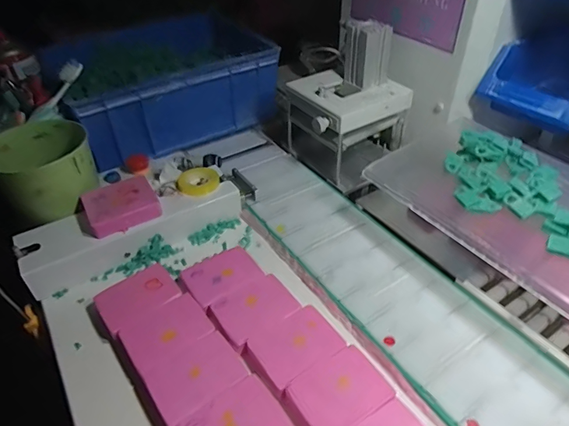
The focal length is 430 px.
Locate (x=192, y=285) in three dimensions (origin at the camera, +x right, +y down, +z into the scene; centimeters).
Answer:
(-9.7, 7.7, 45.0)

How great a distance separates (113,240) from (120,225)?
0.76 inches

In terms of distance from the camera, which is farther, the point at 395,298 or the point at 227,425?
the point at 395,298

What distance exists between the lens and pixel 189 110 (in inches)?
26.06

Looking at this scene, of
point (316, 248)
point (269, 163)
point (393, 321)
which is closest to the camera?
point (393, 321)

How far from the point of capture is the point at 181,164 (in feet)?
2.013

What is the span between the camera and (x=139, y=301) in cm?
43.9

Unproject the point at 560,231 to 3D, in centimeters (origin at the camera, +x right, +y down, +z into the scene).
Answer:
(23.9, 1.6, 37.0)

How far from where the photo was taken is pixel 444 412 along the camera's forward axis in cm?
35.9

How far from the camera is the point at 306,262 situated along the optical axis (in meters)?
0.491

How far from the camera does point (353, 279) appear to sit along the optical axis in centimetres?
46.5

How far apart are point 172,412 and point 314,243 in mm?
243

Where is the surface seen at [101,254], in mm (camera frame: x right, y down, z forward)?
(-204, 47, 477)

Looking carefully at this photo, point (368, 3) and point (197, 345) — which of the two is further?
point (368, 3)

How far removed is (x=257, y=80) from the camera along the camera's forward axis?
70.0 cm

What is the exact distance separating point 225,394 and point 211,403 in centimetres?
1.4

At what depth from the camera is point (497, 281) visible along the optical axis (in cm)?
47.4

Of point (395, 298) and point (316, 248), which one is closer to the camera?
point (395, 298)

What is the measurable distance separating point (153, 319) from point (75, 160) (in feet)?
0.676

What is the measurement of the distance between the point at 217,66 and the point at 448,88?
1.092 feet

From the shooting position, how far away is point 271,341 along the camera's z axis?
401 mm

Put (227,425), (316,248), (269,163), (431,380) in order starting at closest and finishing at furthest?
(227,425) → (431,380) → (316,248) → (269,163)

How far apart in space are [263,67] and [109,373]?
495 mm
